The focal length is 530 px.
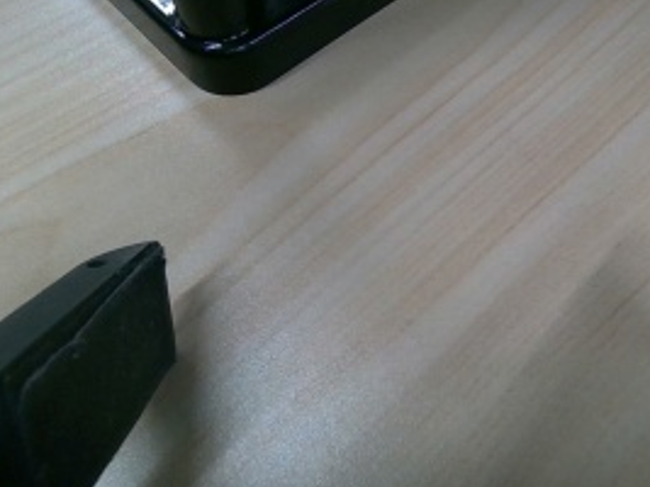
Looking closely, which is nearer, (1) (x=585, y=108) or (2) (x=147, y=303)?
(2) (x=147, y=303)

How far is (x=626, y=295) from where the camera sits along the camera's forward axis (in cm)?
9.8

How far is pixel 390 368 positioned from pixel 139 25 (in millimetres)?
102

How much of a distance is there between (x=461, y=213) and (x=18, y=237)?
9.1 cm

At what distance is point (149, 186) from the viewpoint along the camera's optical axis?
0.12 meters

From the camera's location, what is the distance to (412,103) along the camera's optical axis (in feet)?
0.39

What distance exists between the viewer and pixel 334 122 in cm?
12.0

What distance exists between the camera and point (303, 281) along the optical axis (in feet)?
0.34

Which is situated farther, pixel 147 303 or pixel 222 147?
pixel 222 147

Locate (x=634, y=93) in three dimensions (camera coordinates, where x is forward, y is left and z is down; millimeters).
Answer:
(117, -73, -35)

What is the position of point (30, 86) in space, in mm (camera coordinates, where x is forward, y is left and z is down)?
(131, 70, -37)

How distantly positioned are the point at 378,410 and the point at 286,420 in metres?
0.02

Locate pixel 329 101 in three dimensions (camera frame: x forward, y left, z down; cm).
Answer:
(12.2, -0.1, -3.3)

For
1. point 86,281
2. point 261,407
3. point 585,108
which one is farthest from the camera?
point 585,108

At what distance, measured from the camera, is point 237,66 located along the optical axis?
119 millimetres

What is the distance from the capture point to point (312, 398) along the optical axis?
9.5 centimetres

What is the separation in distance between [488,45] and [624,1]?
4.1 centimetres

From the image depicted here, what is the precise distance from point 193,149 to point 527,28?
0.285 ft

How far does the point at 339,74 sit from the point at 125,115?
0.05 meters

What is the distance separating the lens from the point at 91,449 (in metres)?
0.07

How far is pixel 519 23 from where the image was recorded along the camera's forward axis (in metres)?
0.13

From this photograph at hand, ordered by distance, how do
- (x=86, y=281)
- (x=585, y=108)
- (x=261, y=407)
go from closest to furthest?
(x=86, y=281) → (x=261, y=407) → (x=585, y=108)

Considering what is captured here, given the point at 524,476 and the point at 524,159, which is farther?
the point at 524,159
